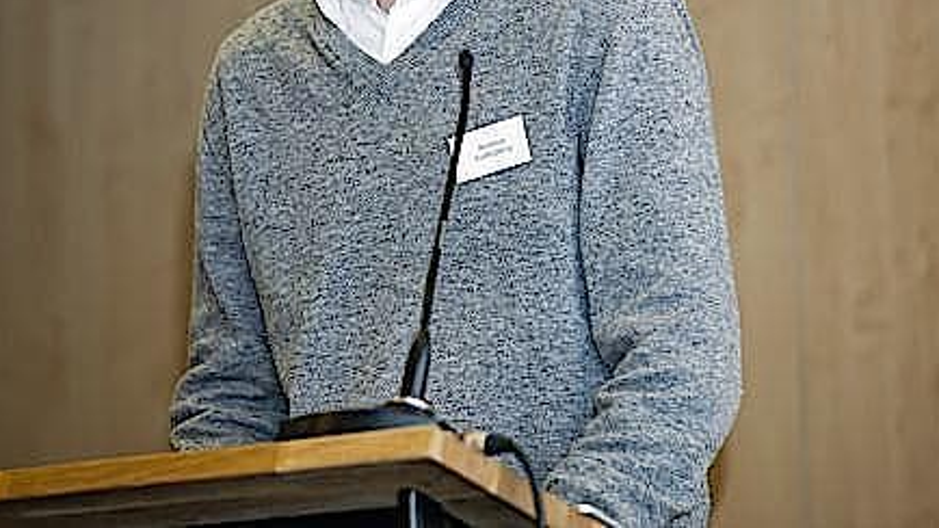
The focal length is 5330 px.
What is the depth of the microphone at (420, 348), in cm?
359.2
